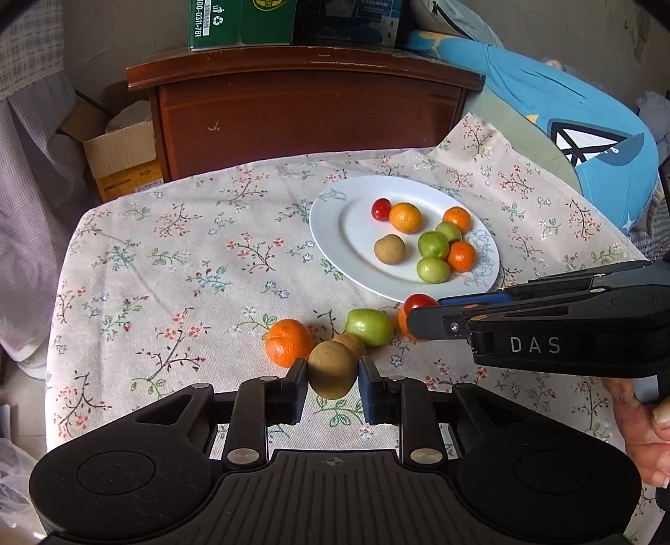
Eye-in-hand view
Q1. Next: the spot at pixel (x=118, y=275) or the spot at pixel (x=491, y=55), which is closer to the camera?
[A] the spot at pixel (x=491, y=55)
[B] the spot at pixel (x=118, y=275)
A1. B

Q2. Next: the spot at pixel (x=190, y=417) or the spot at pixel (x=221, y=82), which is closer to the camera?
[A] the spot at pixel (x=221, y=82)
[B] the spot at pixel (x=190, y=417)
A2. B

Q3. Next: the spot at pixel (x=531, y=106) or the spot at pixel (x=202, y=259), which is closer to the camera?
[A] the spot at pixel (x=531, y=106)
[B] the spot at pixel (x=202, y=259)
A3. B

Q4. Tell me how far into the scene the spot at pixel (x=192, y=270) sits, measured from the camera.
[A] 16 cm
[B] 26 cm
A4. B

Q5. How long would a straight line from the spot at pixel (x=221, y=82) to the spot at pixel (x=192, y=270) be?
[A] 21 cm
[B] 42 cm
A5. A

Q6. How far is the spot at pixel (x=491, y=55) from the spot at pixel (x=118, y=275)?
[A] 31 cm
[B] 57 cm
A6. B

